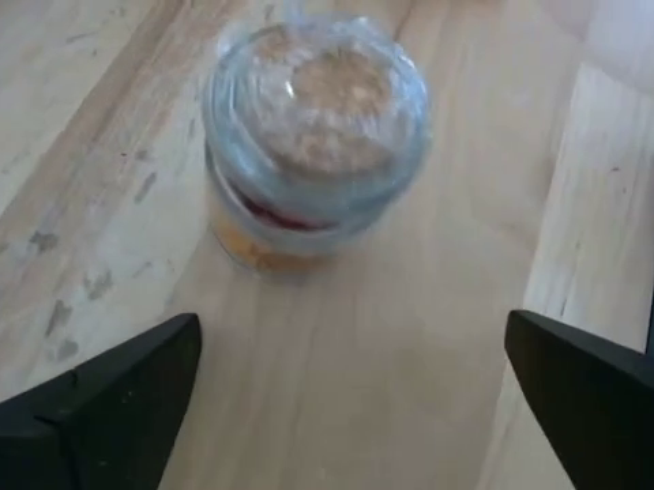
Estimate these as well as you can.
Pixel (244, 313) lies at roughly 11 centimeters from the camera.
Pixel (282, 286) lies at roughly 12 centimeters from the camera.
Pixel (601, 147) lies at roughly 15 centimeters from the camera.
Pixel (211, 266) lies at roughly 11 centimeters from the camera.
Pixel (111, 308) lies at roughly 10 centimeters from the camera.
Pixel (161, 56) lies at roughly 12 centimeters from the camera.
